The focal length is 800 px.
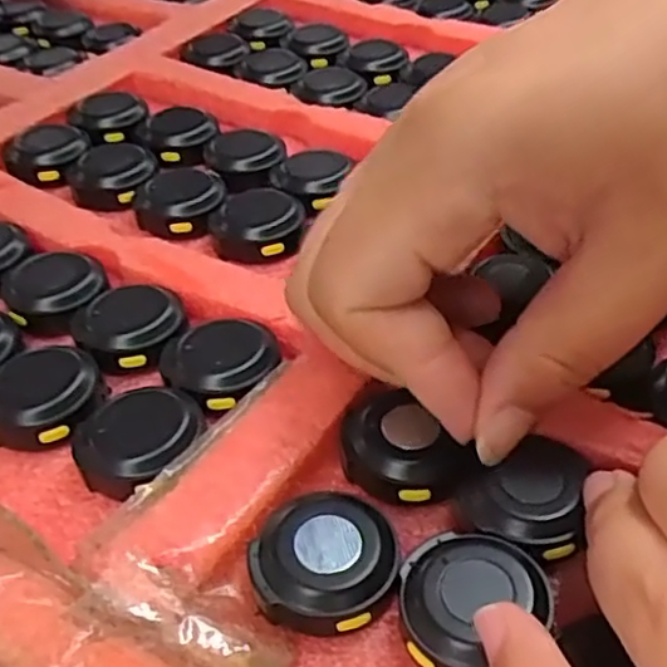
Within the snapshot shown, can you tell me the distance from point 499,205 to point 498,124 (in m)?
0.014

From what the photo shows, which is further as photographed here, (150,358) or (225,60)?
(225,60)

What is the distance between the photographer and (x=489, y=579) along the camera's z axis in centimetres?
15.6

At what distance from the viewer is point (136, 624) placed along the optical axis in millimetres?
156

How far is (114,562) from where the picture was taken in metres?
0.165

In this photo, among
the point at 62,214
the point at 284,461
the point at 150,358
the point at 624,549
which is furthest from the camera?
the point at 62,214

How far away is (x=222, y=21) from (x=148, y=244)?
17.3 cm

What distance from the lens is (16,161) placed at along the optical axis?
0.296 m

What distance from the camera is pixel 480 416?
6.68 inches

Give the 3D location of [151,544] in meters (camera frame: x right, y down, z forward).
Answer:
(-0.038, 0.044, 0.168)

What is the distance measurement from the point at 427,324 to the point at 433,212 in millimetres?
25

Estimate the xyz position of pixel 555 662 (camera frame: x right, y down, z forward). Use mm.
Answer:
(35, 52, 124)

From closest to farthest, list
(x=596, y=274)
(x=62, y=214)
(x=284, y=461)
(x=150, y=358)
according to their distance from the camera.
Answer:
(x=596, y=274) → (x=284, y=461) → (x=150, y=358) → (x=62, y=214)

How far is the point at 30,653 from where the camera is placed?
0.491ft

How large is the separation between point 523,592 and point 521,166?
8.1 centimetres

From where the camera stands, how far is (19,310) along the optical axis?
0.767 ft

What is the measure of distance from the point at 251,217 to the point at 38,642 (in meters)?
0.147

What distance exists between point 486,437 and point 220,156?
0.167 meters

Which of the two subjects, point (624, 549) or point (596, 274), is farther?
point (596, 274)

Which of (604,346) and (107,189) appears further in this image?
(107,189)

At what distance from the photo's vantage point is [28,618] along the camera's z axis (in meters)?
0.155

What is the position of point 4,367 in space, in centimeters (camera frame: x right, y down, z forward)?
(-8.7, 0.9, 21.5)

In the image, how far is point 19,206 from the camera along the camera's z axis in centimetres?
27.0
